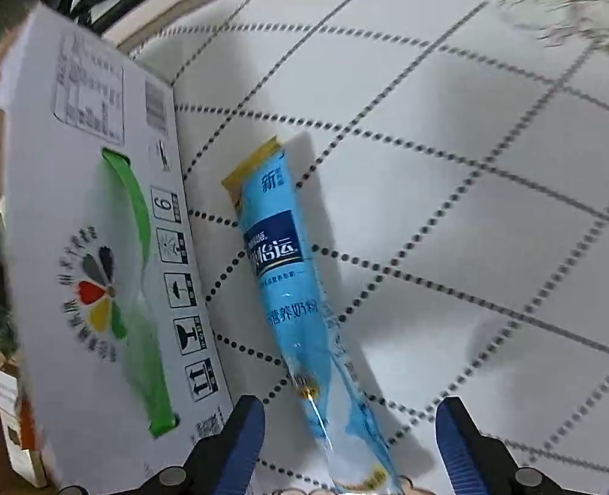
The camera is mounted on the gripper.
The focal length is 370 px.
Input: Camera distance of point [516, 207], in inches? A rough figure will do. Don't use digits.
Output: five inches
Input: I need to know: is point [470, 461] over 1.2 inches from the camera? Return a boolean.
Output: true
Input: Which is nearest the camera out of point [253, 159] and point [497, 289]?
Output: point [497, 289]
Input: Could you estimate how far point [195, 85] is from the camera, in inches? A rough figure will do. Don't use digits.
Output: eight inches
